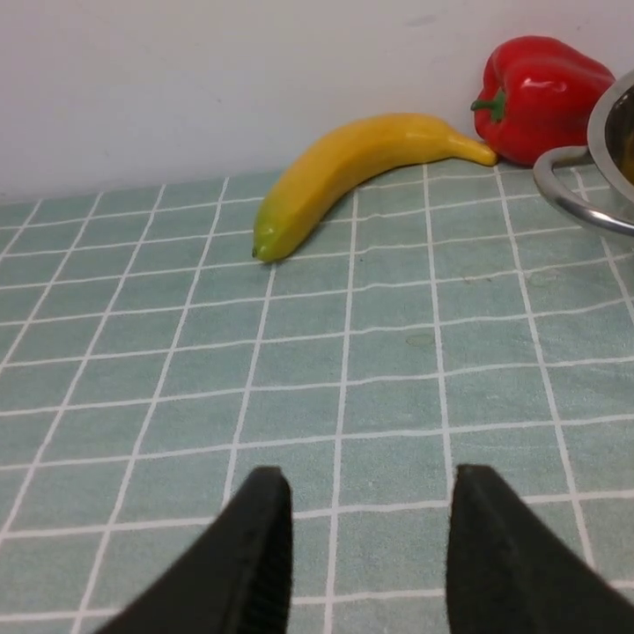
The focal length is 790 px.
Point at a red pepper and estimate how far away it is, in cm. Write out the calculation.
Pixel: (547, 82)
Opposite edges: (510, 160), (563, 43)
Apparent size = √((563 − 510)² + (160 − 43)²) = 128 px
Physical size ≈ 7.6 cm
Depth = focal length × physical size ÷ apparent size = 790 × 7.6 ÷ 128 = 46.9 cm
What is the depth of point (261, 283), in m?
0.454
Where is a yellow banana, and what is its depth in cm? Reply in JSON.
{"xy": [382, 142], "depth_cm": 51.8}
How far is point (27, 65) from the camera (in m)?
0.532
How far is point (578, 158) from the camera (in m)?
0.377
